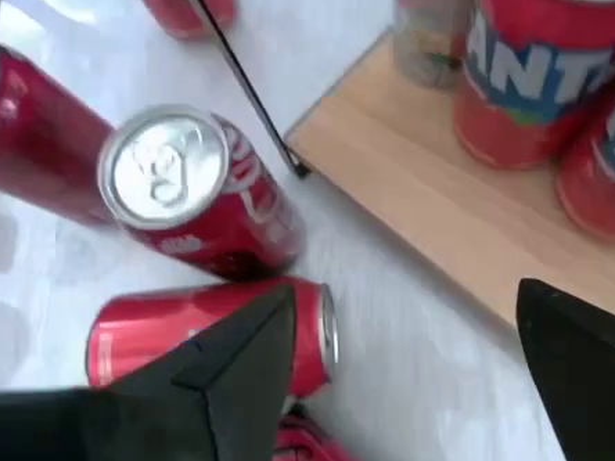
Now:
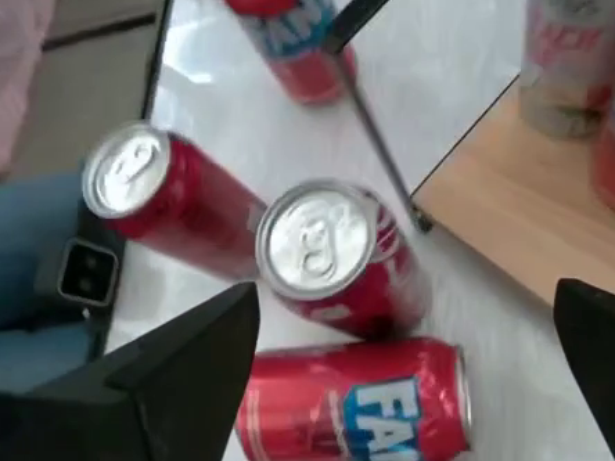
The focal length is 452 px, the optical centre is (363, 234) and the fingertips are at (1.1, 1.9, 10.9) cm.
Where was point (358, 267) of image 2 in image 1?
[209, 197]
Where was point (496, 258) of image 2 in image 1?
[364, 200]
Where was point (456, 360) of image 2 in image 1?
[320, 297]
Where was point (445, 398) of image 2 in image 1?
[307, 332]
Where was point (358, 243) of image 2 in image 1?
[211, 172]
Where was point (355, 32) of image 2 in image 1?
out of view
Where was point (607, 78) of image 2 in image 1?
[464, 23]
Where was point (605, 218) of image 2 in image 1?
[463, 163]
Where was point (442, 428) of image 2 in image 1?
[303, 362]
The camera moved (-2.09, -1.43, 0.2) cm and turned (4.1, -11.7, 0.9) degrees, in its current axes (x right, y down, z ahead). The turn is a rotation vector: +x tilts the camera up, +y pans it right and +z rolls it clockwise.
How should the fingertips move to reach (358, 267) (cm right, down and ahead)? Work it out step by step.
In image 1: (209, 197)
Lens distortion: small
Without the rotation = (209, 197) rotated by (-4.1, 11.7, -0.9) degrees = (307, 232)
Disparity in x = 307 - 358 = -51 px
Pixels from centre = 307 - 363 = -56 px
Depth = (focal length × move right - pixels from centre × move ahead) / disparity = (452 × (-2.09) - (-56) × 0.2) / (-51) = (-944.68 - (-11.2)) / (-51) = -933.48 / (-51) = 18.3 cm
Right of the camera = (x - centre x) × depth / focal length = (358 - 363) × 18.3 / 452 = -0.2 cm
Down from the camera = (y - centre y) × depth / focal length = (267 - 234) × 18.3 / 452 = 1.3 cm
Offset = (right, down, depth) - fingertips = (-0.2, 1.3, 18.3) - (1.1, 1.9, 10.9) = (-1.3, -0.6, 7.4) cm
Between the fingers? no
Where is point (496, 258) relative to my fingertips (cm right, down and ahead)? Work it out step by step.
In image 1: (364, 200)
Lens distortion: small
Without the rotation = (364, 200) rotated by (-4.1, 11.7, -0.9) degrees = (457, 231)
Disparity in x = 457 - 496 = -39 px
Pixels from centre = 457 - 363 = 94 px
Depth = (focal length × move right - pixels from centre × move ahead) / disparity = (452 × (-2.09) - 94 × 0.2) / (-39) = (-944.68 - 18.8) / (-39) = -963.48 / (-39) = 24.7 cm
Right of the camera = (x - centre x) × depth / focal length = (496 - 363) × 24.7 / 452 = 7.3 cm
Down from the camera = (y - centre y) × depth / focal length = (258 - 234) × 24.7 / 452 = 1.3 cm
Offset = (right, down, depth) - fingertips = (7.3, 1.3, 24.7) - (1.1, 1.9, 10.9) = (6.2, -0.6, 13.8) cm
Between the fingers? no
